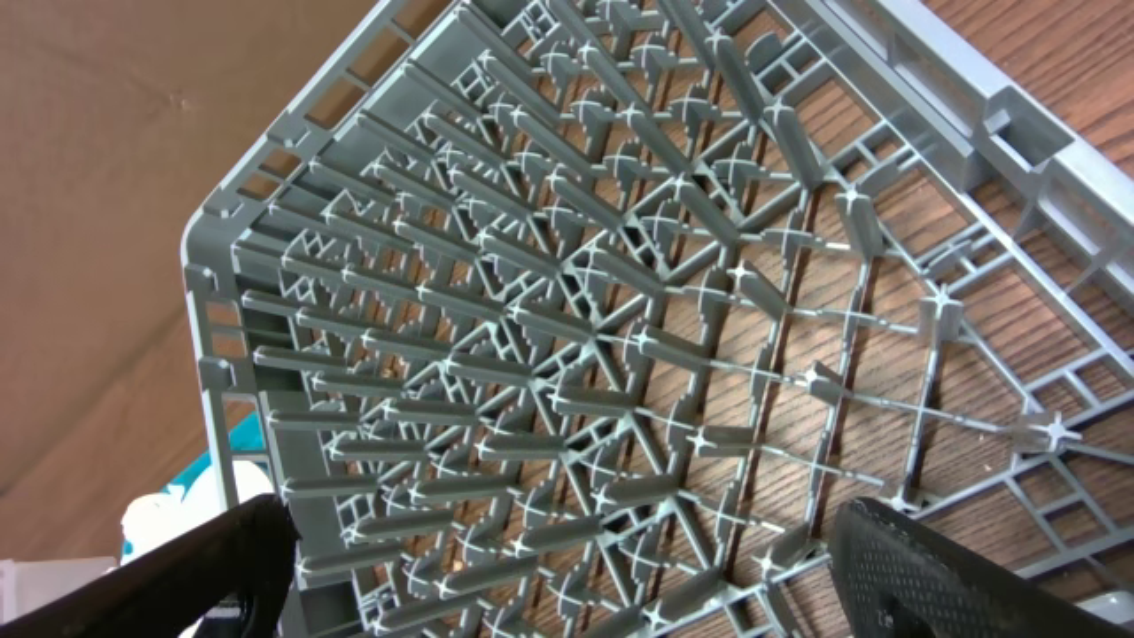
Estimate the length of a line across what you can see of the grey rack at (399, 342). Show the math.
True span ≈ 56.6 cm
Edge pixels: (192, 318), (1097, 318)
Apparent span = 1097 - 192 = 905 px
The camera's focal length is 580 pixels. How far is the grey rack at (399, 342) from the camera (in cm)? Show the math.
Depth = focal length * true span / apparent span = 580 * 56.6 / 905 = 36.3 cm
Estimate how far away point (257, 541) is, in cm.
8.5
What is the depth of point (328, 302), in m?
0.513
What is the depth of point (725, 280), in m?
0.327
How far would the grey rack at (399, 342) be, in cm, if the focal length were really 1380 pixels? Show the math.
Depth = focal length * true span / apparent span = 1380 * 56.6 / 905 = 86.3 cm
